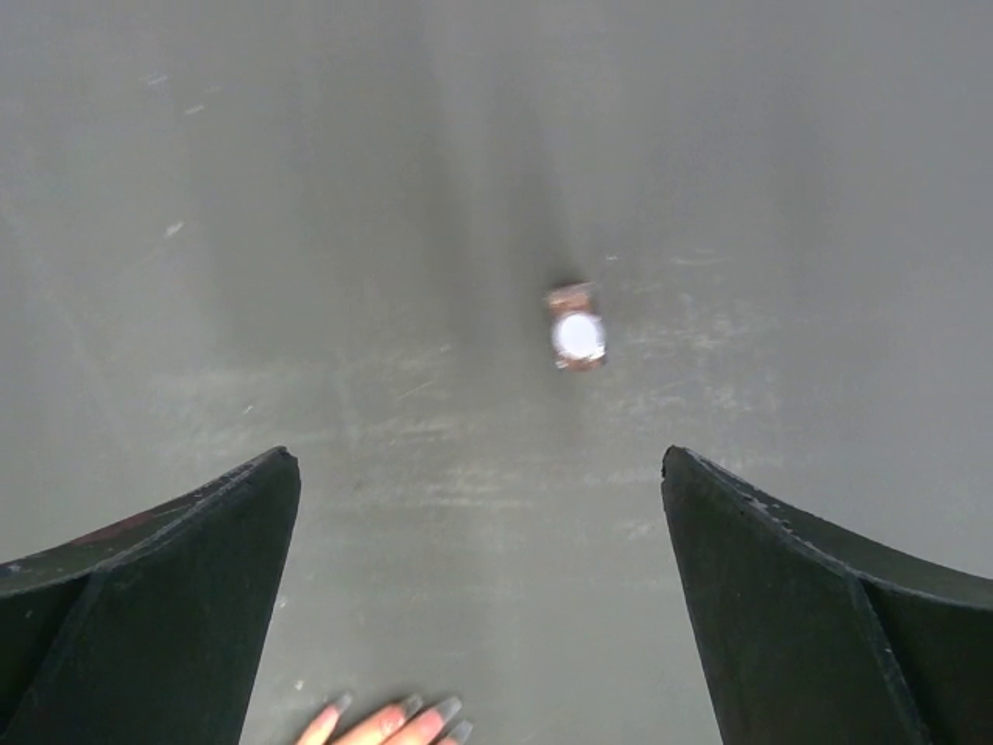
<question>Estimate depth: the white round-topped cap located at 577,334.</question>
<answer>21.1 cm.</answer>
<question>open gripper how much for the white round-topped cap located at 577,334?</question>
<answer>1.7 cm.</answer>
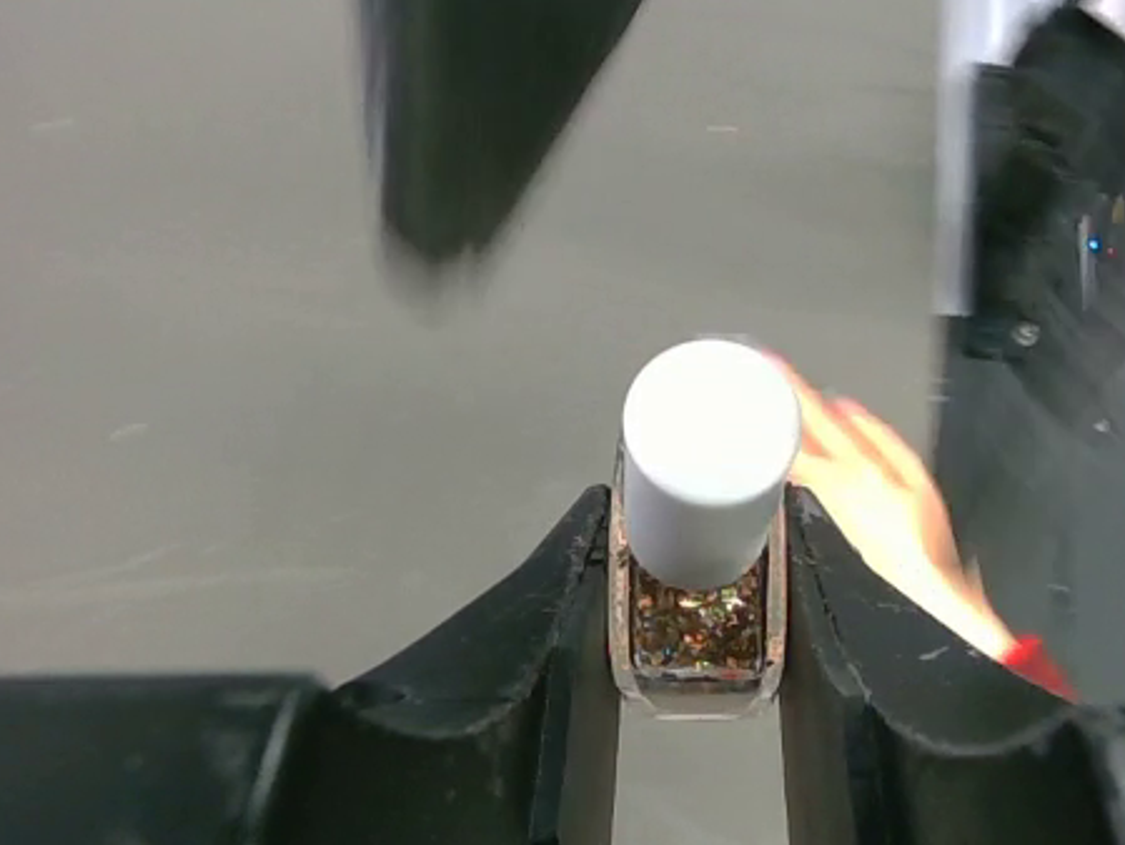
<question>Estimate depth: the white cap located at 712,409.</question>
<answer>8.6 cm.</answer>
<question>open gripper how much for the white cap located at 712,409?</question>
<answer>1.4 cm.</answer>
